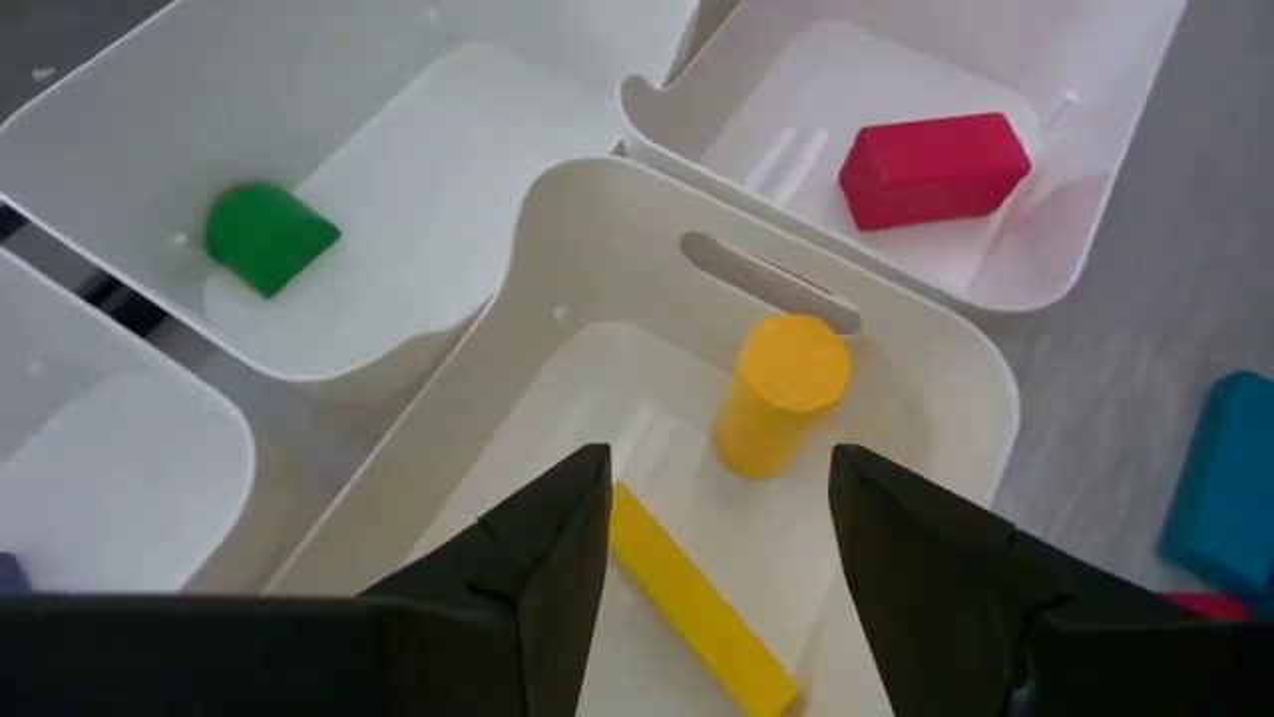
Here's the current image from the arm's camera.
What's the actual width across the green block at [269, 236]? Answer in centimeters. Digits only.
4.1

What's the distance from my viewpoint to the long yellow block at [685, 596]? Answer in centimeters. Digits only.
18.5

